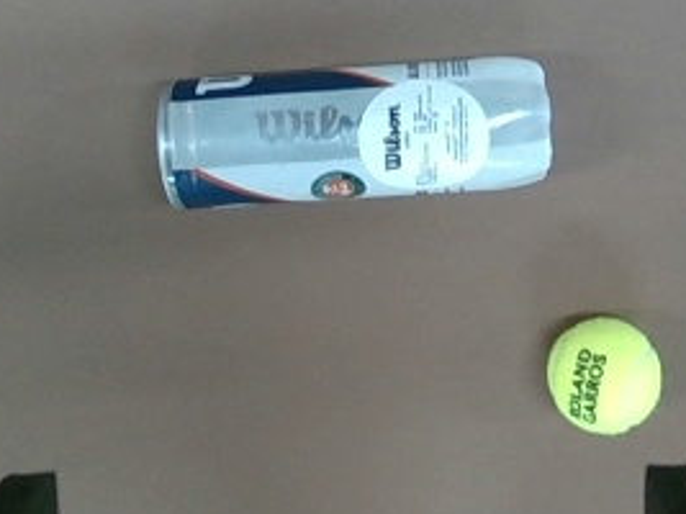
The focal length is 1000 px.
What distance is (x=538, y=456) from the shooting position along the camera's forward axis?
0.673 m

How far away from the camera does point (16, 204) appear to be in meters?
0.633

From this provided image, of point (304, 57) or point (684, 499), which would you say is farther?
point (304, 57)

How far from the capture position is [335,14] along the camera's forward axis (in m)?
0.575

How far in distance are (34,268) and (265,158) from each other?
20.0cm

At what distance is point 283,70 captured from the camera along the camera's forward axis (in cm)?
59.0

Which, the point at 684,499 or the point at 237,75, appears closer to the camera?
the point at 684,499

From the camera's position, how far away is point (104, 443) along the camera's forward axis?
2.268ft

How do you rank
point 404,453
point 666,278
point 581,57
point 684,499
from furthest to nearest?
point 404,453 > point 666,278 > point 581,57 > point 684,499

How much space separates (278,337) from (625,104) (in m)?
0.263

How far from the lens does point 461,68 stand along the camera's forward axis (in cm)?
53.6

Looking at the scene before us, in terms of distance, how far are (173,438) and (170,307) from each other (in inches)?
3.69

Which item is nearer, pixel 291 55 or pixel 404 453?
pixel 291 55

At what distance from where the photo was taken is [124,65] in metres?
0.596

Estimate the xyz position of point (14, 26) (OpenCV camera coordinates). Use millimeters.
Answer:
(-194, -137, 592)

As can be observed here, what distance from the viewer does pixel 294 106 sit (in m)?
0.531

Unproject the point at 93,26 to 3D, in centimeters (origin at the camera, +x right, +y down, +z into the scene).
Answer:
(-14.7, -13.7, 58.8)

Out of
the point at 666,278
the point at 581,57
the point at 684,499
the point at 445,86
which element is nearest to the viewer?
the point at 684,499

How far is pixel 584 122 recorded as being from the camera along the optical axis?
1.928ft

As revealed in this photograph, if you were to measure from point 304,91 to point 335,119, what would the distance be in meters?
0.024

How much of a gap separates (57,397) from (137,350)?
6.4 cm

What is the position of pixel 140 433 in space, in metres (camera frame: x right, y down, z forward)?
(-0.132, 0.113, 0.686)

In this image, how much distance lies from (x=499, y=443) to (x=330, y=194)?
0.748 ft
